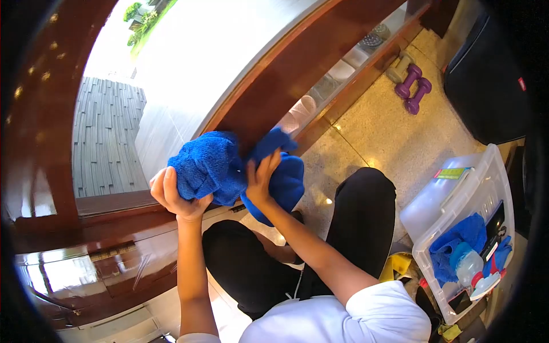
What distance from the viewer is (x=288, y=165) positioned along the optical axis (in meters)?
0.476

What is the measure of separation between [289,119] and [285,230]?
1.743 ft

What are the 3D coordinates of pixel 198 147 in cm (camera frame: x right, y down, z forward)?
(-8.7, -2.6, 20.0)

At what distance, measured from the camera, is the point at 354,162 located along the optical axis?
603 mm

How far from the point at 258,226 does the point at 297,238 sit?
50.4 centimetres

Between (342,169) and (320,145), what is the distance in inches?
4.87

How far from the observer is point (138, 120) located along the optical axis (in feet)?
6.170

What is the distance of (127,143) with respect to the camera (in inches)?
60.28

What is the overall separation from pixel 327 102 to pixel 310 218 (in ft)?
1.481

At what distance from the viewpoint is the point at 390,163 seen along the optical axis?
0.539 meters

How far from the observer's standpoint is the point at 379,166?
1.826 ft

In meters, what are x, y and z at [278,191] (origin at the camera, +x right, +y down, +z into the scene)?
(0.023, 0.059, 0.453)

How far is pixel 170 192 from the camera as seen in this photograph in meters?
0.183

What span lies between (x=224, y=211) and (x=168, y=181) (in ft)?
1.166

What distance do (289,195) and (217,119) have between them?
0.965 ft

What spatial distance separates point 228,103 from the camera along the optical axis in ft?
0.700

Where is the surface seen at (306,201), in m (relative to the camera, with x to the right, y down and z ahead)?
(0.147, 0.132, 0.692)

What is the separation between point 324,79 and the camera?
67.6cm
